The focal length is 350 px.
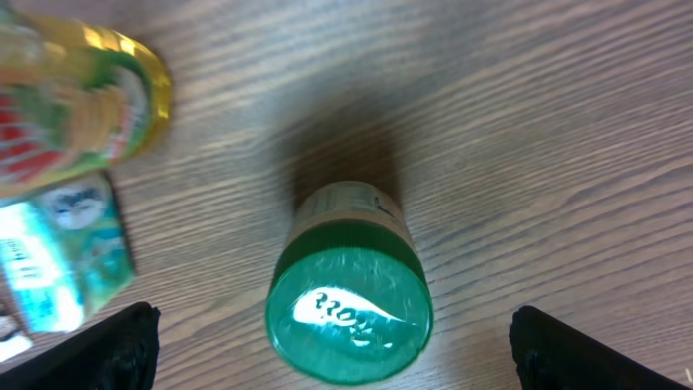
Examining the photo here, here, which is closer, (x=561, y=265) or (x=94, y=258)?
(x=94, y=258)

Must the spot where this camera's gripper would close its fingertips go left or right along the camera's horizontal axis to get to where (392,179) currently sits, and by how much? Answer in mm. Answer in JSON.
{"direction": "right", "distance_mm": 29}

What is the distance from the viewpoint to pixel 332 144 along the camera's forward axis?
198 millimetres

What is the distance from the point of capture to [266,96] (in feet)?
0.622

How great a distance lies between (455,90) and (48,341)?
0.316m

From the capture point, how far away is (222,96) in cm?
19.0

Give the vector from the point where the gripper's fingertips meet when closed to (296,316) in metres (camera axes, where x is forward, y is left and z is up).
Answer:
(0.029, 0.016, -0.009)

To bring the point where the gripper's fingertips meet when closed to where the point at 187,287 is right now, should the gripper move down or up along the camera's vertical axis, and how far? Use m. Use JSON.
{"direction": "down", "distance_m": 0.027}

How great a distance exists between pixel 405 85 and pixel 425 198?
0.216 ft

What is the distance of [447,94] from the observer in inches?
7.41

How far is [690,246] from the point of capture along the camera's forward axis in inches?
8.48

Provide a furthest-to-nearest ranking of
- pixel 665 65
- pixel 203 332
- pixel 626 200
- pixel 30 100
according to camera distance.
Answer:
pixel 203 332 → pixel 626 200 → pixel 665 65 → pixel 30 100

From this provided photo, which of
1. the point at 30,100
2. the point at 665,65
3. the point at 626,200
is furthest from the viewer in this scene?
the point at 626,200

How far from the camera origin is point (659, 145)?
196mm

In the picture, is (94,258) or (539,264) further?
(539,264)

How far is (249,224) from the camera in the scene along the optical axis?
0.214m

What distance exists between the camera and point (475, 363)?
9.72 inches

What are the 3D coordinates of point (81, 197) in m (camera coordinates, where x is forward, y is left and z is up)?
(0.182, 0.137, -0.002)

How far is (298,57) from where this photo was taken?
18.3 centimetres

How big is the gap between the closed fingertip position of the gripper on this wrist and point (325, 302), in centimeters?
2.8

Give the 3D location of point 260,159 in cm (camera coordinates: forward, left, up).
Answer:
(20.1, 4.7, 1.9)

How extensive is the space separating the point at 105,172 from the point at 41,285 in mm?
67

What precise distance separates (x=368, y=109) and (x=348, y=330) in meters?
0.116

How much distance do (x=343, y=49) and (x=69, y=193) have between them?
15.7 cm

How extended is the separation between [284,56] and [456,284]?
0.563 ft

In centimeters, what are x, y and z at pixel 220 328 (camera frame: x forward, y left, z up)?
(23.9, 8.4, -9.2)
